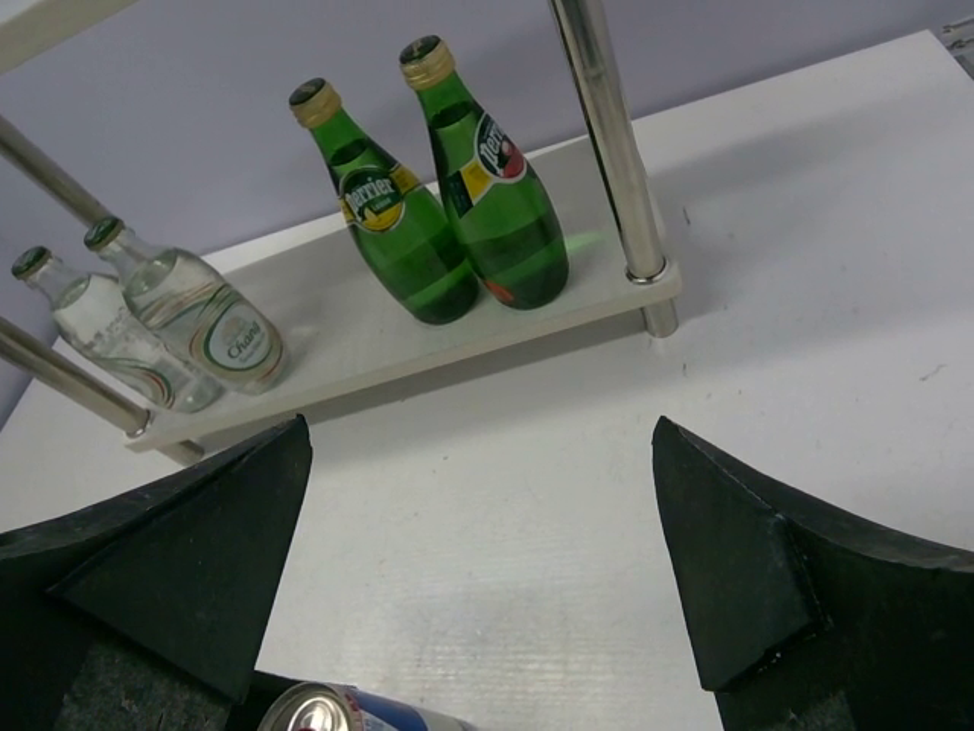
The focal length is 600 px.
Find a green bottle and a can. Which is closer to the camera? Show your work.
Green bottle: at (404, 236), depth ~ 39.4 cm
Can: at (309, 707), depth ~ 25.7 cm
Depths: 25.7 < 39.4
Answer: can
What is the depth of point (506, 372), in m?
0.498
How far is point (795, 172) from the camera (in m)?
0.505
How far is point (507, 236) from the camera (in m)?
0.381
